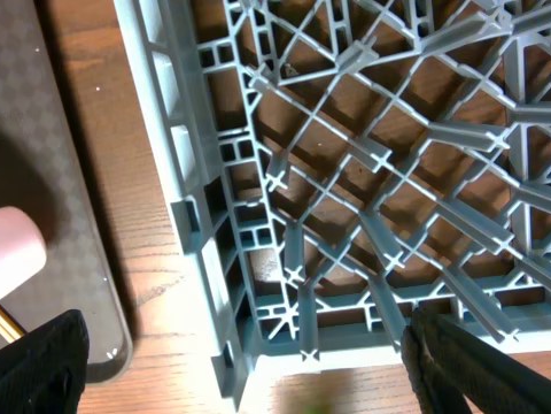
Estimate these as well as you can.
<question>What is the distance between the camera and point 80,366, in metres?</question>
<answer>0.091 metres.</answer>
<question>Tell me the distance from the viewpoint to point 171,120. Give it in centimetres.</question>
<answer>19.4 centimetres.</answer>
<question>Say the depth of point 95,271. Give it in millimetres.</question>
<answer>316 millimetres.</answer>
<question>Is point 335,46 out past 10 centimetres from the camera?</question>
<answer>Yep.</answer>
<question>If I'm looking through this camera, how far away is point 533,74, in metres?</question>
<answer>0.251 metres.</answer>
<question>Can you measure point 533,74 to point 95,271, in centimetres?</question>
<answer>35.7 centimetres.</answer>
